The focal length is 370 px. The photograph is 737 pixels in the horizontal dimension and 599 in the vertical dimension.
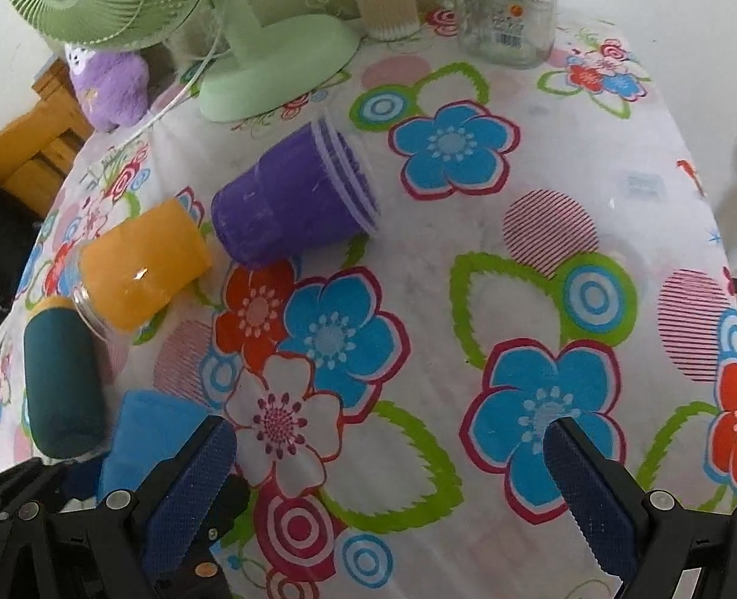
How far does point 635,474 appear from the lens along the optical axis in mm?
126

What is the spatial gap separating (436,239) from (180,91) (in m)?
0.408

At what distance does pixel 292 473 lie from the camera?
0.553 feet

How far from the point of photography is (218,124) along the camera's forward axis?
1.013 ft

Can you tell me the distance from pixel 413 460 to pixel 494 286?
0.308ft

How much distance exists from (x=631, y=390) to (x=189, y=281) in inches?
10.14

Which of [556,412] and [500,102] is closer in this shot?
[556,412]

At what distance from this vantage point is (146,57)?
36.9 cm

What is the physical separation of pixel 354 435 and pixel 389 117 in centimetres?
21.4

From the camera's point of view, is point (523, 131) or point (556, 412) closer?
point (556, 412)

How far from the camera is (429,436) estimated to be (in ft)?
0.526

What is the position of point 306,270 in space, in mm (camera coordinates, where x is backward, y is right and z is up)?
(-213, -36, 17)

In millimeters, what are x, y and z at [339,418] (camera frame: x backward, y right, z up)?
(-174, -15, -58)

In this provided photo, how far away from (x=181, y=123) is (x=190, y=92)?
7.0 centimetres

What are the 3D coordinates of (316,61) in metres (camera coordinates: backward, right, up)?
(-0.287, -0.050, 0.217)

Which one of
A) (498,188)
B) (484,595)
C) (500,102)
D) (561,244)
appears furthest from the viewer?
(500,102)

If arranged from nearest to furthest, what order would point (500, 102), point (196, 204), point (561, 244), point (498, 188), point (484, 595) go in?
1. point (484, 595)
2. point (561, 244)
3. point (498, 188)
4. point (500, 102)
5. point (196, 204)

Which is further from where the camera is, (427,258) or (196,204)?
(196,204)

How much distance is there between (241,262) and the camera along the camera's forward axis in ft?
0.631

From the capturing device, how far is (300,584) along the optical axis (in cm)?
14.4

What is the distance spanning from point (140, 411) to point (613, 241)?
0.262 meters

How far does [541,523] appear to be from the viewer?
0.429 feet

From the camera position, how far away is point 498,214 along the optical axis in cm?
19.5
